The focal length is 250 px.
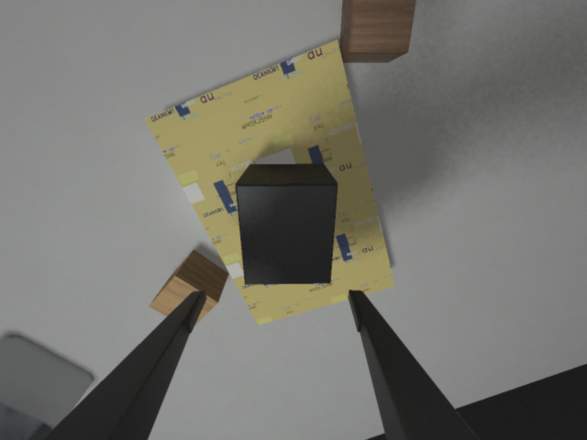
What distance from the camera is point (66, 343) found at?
0.816ft

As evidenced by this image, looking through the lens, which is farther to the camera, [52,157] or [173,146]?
[52,157]

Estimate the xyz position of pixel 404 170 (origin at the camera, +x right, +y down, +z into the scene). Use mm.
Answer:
(83, -37, 187)

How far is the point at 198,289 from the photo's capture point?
18.2cm

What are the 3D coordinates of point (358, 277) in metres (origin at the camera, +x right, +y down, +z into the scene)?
(0.051, 0.046, 0.197)

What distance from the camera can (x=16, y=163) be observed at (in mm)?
179

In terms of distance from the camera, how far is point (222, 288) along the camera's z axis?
0.656ft

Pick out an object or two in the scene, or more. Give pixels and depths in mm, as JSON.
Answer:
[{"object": "block", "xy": [286, 223], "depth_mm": 121}, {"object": "book", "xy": [280, 131], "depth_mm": 152}, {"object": "tray", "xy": [36, 389], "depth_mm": 228}, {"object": "cube", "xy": [190, 280], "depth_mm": 182}]

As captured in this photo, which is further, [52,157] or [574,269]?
[574,269]

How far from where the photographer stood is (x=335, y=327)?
0.248m

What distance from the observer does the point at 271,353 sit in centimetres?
26.0

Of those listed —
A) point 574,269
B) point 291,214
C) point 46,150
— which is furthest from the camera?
point 574,269

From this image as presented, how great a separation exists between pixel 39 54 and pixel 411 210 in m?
0.273

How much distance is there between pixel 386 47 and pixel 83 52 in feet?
0.591

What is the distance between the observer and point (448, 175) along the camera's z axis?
18.9 centimetres

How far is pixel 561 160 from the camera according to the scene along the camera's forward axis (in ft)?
0.610

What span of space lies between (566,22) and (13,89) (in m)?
0.351

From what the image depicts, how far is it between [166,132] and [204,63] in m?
0.050
